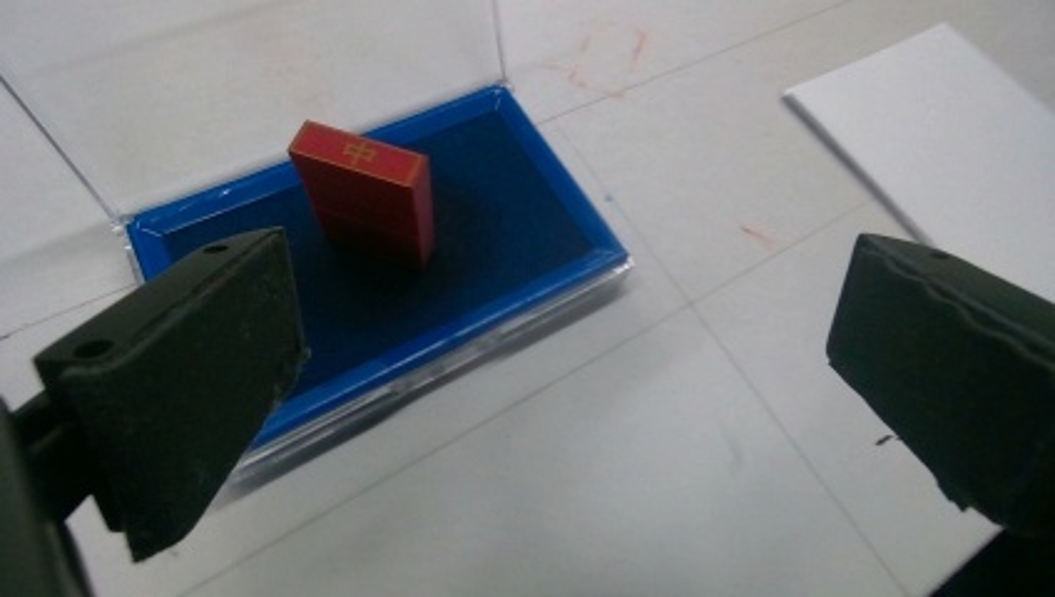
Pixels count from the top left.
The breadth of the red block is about 35 mm.
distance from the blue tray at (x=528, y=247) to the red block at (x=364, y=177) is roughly 59 mm
